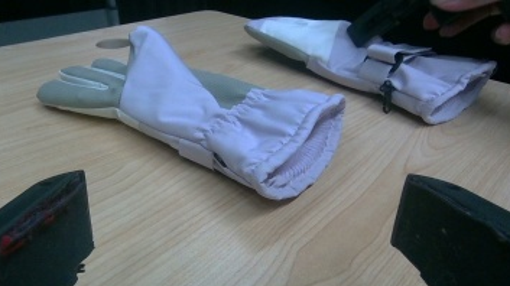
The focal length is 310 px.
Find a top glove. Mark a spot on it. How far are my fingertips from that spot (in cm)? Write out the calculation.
Where the fingertips would meet: pixel (240, 191), depth: about 11.2 cm
Top glove: pixel (432, 83), depth: about 25.7 cm
Forward = object depth - fingertip depth = 25.7 - 11.2 = 14.5 cm
Right of the fingertips: about 17.3 cm
Down from the fingertips: about -8.1 cm
Total distance = sqrt(forward^2 + right^2 + down^2) = sqrt(14.5^2 + 17.3^2 + (-8.1)^2) = 24.0 cm
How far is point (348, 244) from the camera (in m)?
0.160
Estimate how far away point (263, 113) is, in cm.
19.2
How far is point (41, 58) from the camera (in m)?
0.381
